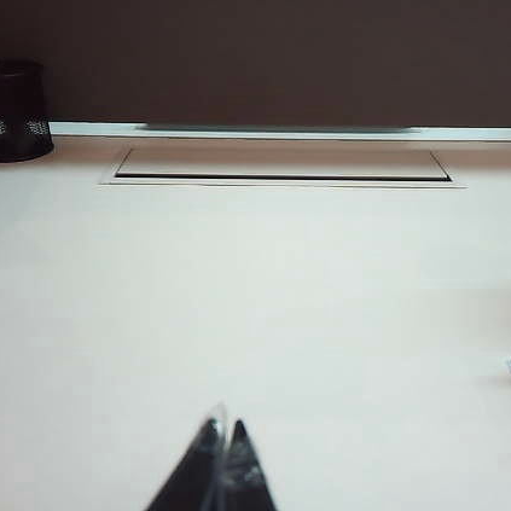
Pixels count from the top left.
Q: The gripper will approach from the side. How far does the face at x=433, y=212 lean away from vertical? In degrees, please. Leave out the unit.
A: 90
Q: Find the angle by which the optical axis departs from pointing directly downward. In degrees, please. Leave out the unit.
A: 59
